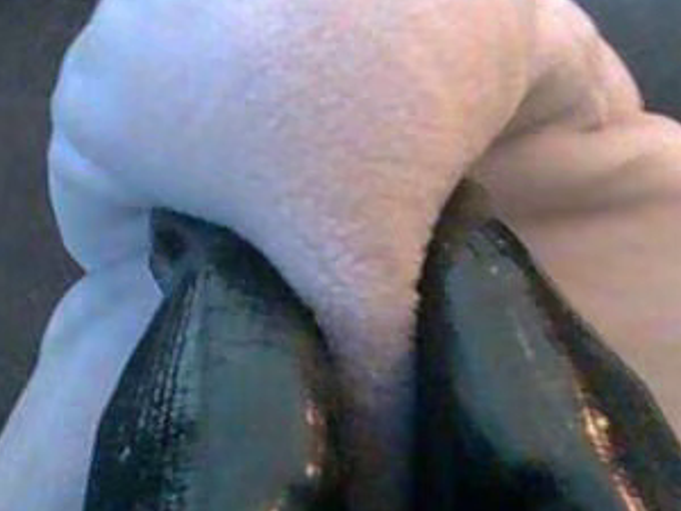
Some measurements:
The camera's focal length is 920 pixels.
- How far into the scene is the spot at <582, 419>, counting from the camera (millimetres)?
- 63mm
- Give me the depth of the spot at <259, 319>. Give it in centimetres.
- 6.5cm
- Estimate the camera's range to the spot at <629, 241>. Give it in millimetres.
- 121mm
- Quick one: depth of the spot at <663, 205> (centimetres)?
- 12.3cm
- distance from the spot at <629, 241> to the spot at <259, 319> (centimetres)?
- 7.0cm
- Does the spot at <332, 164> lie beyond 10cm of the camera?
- No
